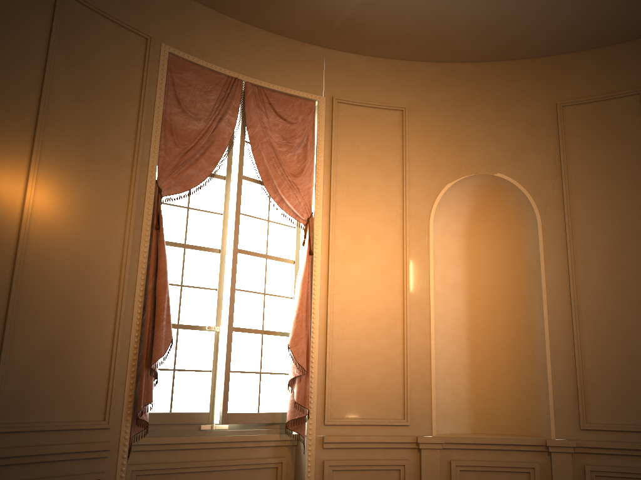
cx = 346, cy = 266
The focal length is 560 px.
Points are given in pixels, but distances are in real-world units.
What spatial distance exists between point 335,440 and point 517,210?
8.54ft

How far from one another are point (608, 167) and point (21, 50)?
4.42 m

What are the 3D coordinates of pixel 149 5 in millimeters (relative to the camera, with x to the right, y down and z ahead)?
(-1472, -1951, 4164)

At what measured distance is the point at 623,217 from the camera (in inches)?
180

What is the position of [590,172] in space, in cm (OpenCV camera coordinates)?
(209, -79, 475)

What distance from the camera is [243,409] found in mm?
4217

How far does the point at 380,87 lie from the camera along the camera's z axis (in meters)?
5.09

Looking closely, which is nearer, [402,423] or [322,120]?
[402,423]

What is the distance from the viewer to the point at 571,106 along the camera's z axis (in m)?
4.92

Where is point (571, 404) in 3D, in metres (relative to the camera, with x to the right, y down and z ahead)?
(1.79, 1.10, 4.40)

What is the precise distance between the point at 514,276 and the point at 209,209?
2.75 metres

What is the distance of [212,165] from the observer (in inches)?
170

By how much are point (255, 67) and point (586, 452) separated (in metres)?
4.09

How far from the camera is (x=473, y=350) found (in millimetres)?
5050

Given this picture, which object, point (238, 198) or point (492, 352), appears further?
point (492, 352)

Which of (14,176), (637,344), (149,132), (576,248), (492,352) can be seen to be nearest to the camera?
(14,176)

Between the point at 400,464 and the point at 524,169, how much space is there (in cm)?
273

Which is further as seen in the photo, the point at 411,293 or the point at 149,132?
the point at 411,293

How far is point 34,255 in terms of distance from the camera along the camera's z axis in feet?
10.8

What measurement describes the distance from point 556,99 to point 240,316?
3.37 metres

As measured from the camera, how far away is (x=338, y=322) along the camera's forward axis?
452 centimetres

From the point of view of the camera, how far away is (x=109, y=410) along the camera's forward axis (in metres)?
3.51

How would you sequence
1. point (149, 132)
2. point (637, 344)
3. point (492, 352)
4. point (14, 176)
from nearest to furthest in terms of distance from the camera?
point (14, 176) → point (149, 132) → point (637, 344) → point (492, 352)
